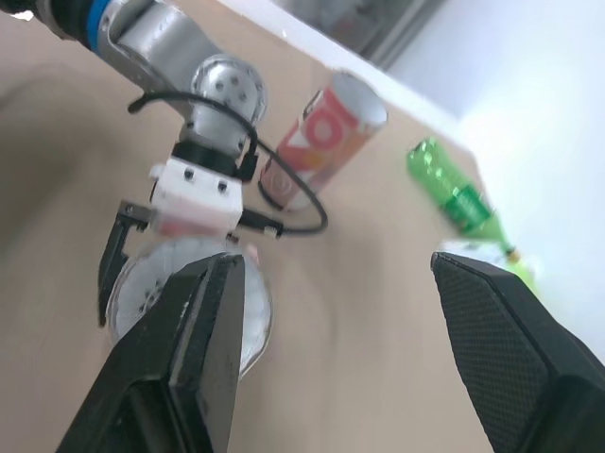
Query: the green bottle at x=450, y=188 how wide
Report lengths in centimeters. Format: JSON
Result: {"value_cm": 5.7}
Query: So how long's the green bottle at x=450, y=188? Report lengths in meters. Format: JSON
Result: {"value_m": 0.235}
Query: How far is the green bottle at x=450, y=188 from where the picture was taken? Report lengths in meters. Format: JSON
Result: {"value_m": 0.581}
